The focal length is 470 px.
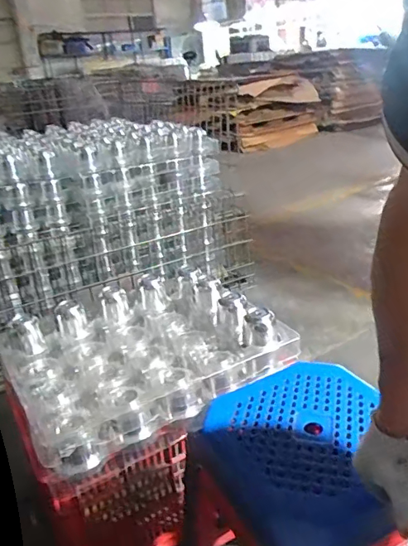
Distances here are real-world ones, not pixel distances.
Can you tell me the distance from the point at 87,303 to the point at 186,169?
576mm

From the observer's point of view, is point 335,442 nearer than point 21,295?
Yes

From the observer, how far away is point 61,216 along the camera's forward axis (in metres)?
1.492

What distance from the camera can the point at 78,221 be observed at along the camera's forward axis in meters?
1.514

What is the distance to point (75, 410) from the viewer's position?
86.8 cm

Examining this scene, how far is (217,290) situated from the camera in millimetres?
1146

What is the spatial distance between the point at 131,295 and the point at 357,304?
103.0cm

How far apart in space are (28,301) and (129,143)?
23.60 inches

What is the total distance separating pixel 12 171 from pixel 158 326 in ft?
2.097

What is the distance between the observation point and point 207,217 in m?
1.730

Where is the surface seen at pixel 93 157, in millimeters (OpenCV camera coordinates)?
(-348, -361, 1493)

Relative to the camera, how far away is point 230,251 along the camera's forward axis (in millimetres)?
1851

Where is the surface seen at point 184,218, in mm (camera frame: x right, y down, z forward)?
(-68, -195, 1693)

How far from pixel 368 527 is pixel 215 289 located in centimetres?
68.6

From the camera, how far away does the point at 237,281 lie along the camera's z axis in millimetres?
1882

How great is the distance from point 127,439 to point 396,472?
0.501 meters

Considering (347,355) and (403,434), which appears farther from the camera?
(347,355)

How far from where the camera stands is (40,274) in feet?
4.861

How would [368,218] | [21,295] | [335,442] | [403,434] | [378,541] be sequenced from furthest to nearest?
[368,218] → [21,295] → [335,442] → [378,541] → [403,434]

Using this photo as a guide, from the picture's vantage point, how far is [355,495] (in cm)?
52.5

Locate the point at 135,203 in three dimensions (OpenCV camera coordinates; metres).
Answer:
(-0.229, -0.232, 1.585)

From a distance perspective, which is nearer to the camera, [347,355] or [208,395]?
[208,395]

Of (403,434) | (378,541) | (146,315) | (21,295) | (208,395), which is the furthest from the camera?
(21,295)
